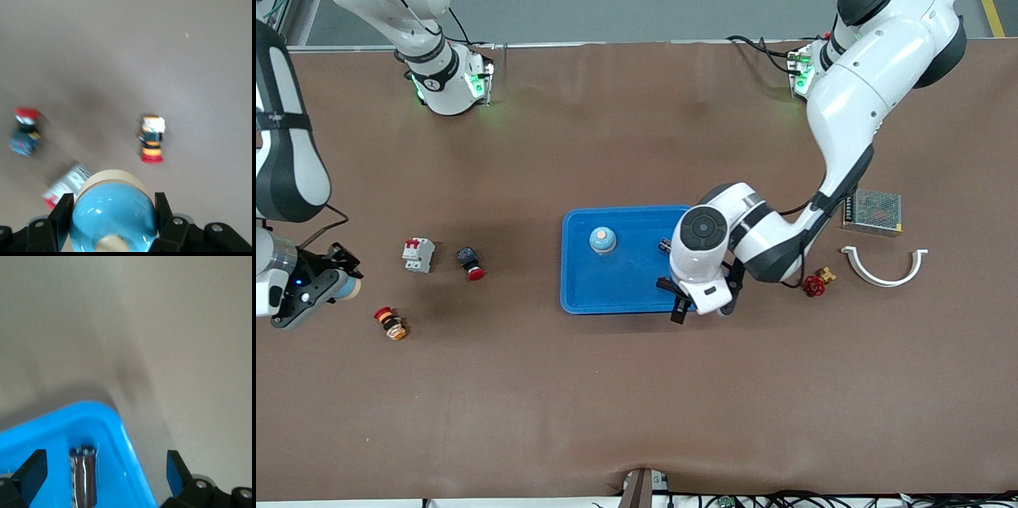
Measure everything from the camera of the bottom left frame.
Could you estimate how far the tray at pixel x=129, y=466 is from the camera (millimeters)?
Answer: 200 millimeters.
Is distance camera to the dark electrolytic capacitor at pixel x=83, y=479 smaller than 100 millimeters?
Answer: no
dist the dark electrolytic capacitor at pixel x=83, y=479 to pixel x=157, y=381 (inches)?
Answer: Around 5 inches, point to point.
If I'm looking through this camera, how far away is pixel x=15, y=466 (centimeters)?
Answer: It's about 22 centimeters away.
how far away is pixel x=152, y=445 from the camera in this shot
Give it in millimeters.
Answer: Pixel x=152, y=445 sits about 231 millimeters away.
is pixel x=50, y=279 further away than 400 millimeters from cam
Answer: no
